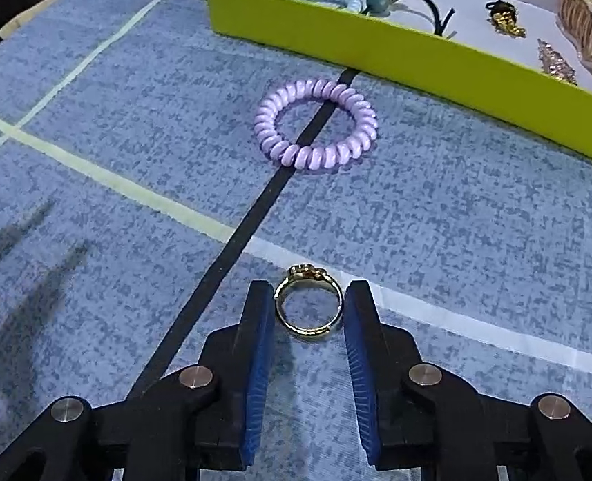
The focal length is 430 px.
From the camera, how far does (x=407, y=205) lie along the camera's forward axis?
0.498 feet

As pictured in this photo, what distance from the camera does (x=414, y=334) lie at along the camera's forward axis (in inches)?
4.97

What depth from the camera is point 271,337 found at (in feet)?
0.36

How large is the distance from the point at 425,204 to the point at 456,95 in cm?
6.1

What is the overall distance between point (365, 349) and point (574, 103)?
0.14m

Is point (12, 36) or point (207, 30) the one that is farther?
point (12, 36)

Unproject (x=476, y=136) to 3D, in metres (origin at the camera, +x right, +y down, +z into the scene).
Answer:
(0.078, -0.044, 0.168)

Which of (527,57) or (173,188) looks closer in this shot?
(173,188)

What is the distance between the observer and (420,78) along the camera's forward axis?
17.8cm

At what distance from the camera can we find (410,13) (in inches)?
8.78

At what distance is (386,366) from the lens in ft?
0.28

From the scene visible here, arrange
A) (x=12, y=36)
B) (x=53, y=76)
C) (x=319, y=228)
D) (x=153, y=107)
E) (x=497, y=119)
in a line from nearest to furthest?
(x=319, y=228) → (x=497, y=119) → (x=153, y=107) → (x=53, y=76) → (x=12, y=36)

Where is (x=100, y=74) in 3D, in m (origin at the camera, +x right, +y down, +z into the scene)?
(-0.116, -0.095, 0.217)

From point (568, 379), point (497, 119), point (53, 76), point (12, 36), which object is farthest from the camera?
point (12, 36)

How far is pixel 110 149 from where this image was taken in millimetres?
179

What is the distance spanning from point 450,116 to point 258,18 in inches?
4.41

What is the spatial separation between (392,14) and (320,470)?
0.23 meters

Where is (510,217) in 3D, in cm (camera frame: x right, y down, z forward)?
(8.1, -0.7, 14.6)

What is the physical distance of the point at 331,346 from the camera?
0.13 metres

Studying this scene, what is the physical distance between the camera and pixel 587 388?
0.11 m

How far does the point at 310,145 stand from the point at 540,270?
103 millimetres

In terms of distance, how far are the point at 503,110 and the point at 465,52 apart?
0.105ft

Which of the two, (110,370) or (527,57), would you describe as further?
(527,57)
